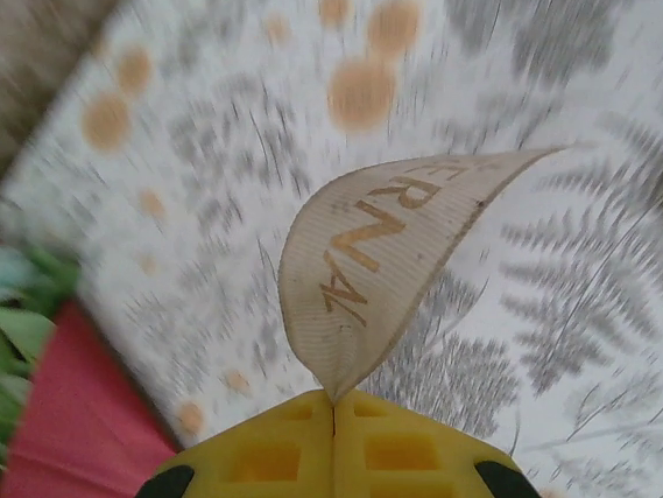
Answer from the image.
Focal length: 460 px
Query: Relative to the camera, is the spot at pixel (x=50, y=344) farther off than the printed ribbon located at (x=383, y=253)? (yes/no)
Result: yes
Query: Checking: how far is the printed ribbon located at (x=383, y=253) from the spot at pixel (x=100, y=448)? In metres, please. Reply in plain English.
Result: They're about 0.29 meters apart.
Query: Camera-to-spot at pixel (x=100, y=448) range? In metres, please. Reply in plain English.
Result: Somewhere near 0.29 meters.
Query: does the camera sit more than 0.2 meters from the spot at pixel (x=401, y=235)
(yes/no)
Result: no
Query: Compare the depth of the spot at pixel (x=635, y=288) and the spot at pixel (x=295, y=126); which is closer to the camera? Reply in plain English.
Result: The spot at pixel (x=635, y=288) is closest.
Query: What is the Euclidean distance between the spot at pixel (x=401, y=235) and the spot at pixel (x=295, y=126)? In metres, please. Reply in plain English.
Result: Around 0.20 meters, point to point.
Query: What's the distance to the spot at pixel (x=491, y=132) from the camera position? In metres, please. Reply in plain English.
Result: Depth: 0.24 meters.
